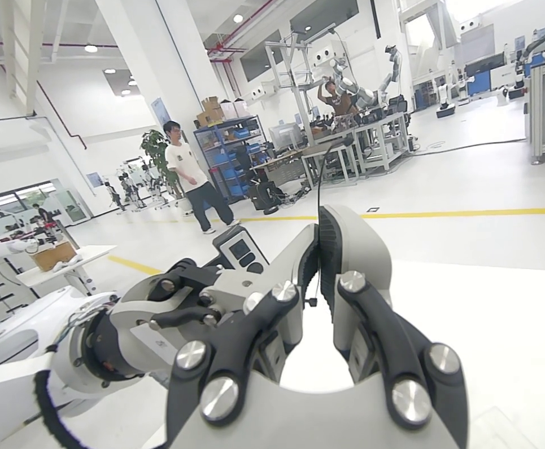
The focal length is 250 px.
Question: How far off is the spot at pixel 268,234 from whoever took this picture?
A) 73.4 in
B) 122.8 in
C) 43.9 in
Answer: B)

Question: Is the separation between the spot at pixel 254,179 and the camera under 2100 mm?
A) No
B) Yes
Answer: A)

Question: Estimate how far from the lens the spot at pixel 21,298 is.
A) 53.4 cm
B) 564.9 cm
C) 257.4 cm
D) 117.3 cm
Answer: C)

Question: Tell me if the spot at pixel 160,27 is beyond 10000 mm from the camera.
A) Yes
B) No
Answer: B)

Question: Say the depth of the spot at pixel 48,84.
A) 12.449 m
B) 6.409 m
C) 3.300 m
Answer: B)

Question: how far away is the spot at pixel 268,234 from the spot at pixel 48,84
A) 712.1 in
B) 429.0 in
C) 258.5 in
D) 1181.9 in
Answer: C)

